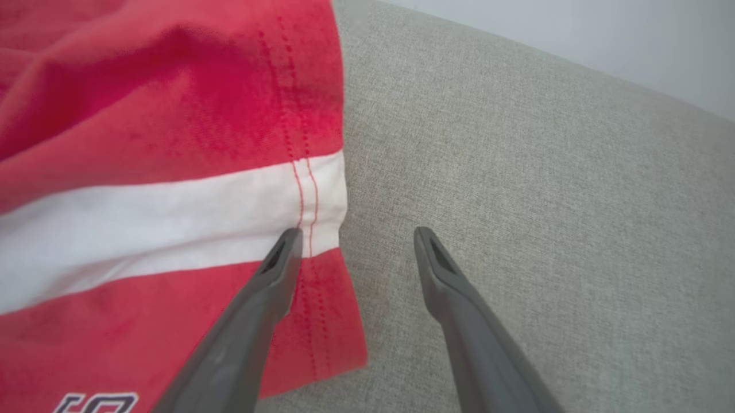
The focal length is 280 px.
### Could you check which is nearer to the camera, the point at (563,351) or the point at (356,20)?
The point at (563,351)

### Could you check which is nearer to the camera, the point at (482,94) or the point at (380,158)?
The point at (380,158)

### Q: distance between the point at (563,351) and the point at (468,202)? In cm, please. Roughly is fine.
Around 7 cm

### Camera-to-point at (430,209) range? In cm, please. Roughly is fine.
Around 13 cm

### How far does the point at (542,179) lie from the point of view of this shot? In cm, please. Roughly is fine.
Around 15 cm

